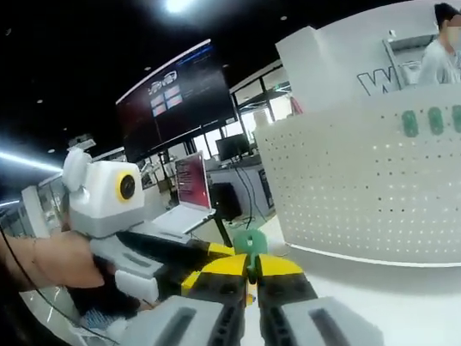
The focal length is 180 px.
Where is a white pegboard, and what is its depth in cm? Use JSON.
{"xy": [365, 191], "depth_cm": 30.4}
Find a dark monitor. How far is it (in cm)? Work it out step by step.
Pixel: (232, 147)
Edges: (218, 150), (248, 142)
Size in pixels = √((248 − 218)² + (150 − 142)²) = 31 px
Actual size ≈ 53.6 cm
Distance from the camera = focal length × actual size / size in pixels = 180 × 53.6 / 31 = 311.2 cm
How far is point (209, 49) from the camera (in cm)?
55.9
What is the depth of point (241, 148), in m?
3.109
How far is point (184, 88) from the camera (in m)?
0.617
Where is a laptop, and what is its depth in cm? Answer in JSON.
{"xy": [193, 211], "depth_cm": 77.6}
